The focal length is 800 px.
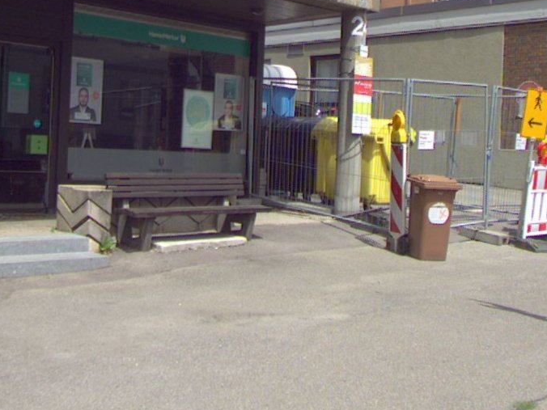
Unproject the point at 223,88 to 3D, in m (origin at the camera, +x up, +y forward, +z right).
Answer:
(1.77, 12.66, -0.80)

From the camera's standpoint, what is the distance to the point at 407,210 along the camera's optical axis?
963cm

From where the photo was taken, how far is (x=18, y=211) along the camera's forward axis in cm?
988

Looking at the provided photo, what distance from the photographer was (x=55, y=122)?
33.6 feet

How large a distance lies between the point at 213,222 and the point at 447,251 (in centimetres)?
269

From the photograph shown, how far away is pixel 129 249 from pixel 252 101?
4959mm

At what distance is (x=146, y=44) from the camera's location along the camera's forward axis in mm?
13302

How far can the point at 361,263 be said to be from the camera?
8.65 metres

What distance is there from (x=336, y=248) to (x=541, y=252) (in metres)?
2.75

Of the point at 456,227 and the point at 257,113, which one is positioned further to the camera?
the point at 257,113

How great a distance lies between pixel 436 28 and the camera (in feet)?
67.7

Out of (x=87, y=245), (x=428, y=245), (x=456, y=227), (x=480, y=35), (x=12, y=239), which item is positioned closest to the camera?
(x=12, y=239)

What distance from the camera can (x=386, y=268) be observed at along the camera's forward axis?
8.47 m

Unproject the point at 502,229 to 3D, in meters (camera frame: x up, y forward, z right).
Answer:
(-0.31, 12.03, 3.21)

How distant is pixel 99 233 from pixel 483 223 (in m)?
5.69

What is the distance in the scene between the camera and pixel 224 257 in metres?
8.34

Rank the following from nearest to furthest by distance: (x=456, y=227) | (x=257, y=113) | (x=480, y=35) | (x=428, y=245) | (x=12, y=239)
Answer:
(x=12, y=239) → (x=428, y=245) → (x=456, y=227) → (x=257, y=113) → (x=480, y=35)

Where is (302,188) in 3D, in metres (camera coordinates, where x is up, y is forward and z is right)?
(0.27, 13.20, 0.43)

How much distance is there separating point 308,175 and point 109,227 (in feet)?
16.5

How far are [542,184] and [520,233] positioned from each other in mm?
756

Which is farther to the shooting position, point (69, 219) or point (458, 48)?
point (458, 48)

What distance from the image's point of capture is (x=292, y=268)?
8101 millimetres

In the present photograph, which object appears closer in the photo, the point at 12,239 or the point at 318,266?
the point at 12,239
